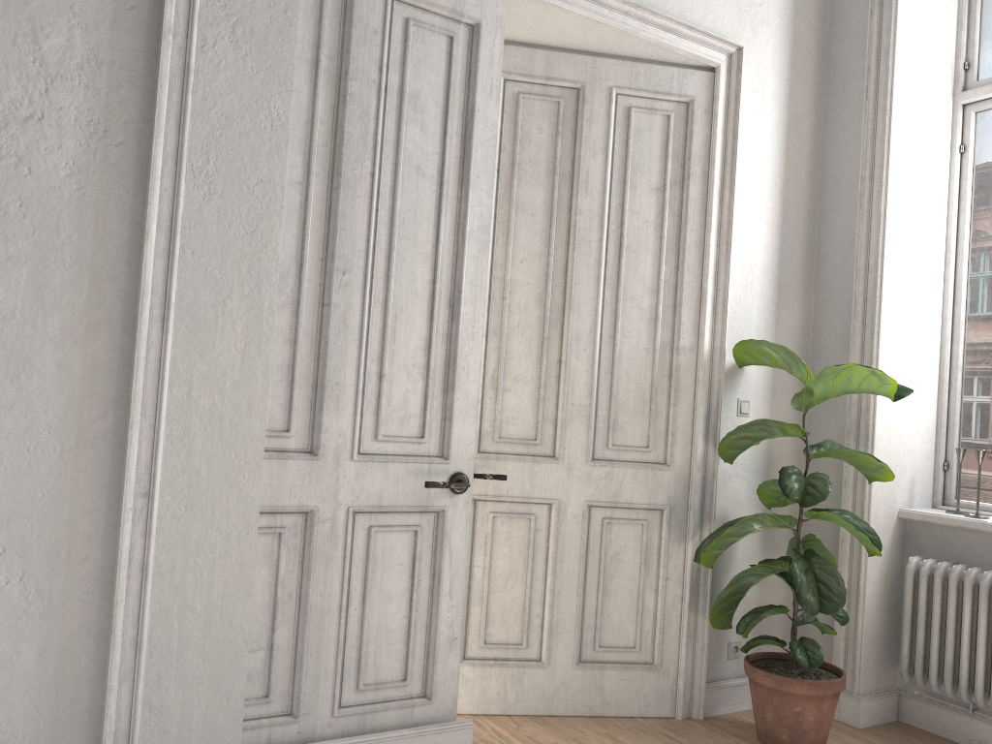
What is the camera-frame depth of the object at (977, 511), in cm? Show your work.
Edges: (979, 448), (975, 518)
Physical span parallel to the image plane: about 30.0 cm
Span in the image = sqrt((979 - 975)^2 + (518 - 448)^2) = 70 px
Focal length: about 860 px
Distance = focal length * physical span / span in the image = 860 * 30.0 / 70 = 368.6 cm
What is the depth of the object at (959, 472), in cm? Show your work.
Edges: (958, 447), (958, 514)
Physical span parallel to the image plane: about 29.9 cm
Span in the image = 514 - 447 = 67 px
Distance = focal length * physical span / span in the image = 860 * 29.9 / 67 = 383.8 cm
